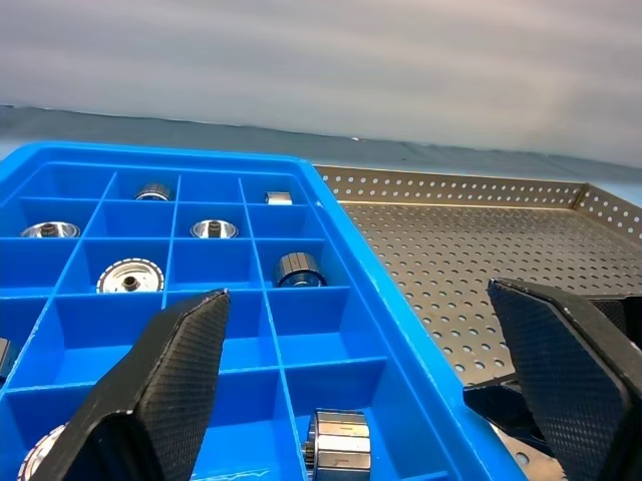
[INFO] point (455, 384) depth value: 15.7 cm
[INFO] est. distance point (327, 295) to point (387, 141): 51.7 cm
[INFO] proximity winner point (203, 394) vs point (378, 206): point (203, 394)
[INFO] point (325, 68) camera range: 61.1 cm
